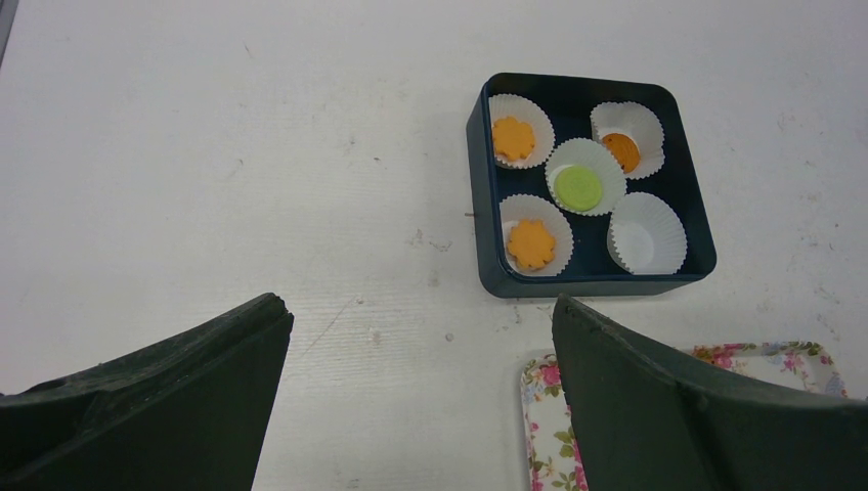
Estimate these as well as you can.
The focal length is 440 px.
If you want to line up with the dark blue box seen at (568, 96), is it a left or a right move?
Right
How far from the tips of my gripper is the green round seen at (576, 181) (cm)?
30.8cm
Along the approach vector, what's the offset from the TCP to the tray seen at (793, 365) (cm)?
9.3cm
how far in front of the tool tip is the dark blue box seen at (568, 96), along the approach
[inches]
11.5in
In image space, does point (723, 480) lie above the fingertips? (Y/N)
N
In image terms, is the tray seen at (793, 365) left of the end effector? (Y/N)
N
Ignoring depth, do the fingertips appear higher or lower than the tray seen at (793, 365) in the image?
Higher
